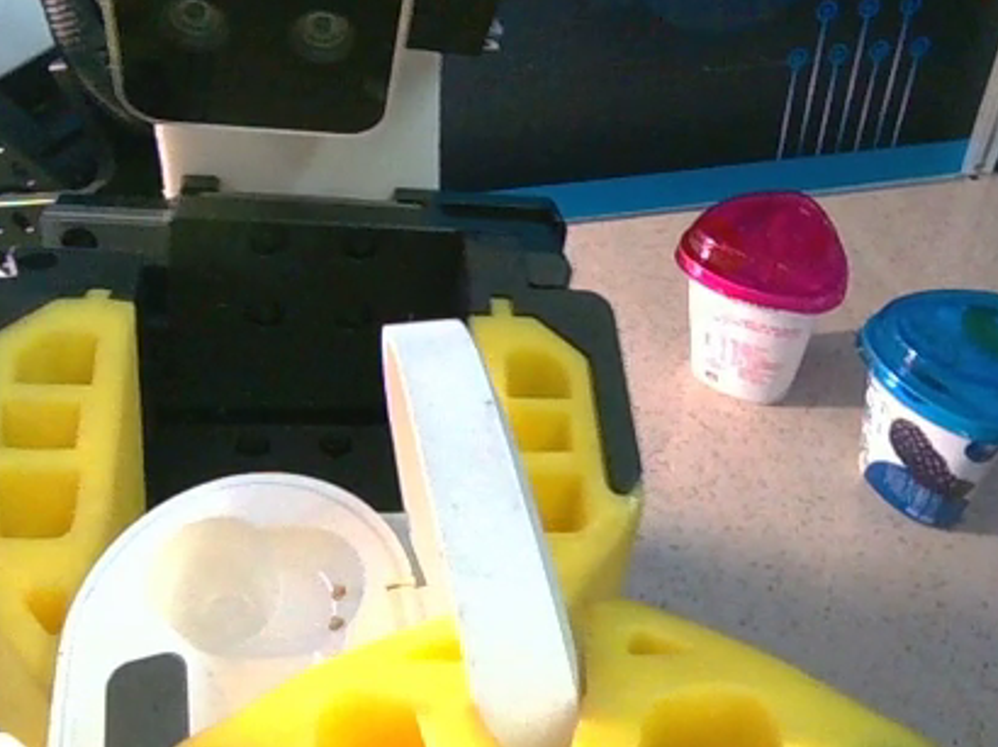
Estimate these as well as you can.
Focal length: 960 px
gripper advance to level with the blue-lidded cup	13.6 inches.
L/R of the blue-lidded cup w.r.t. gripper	Right.
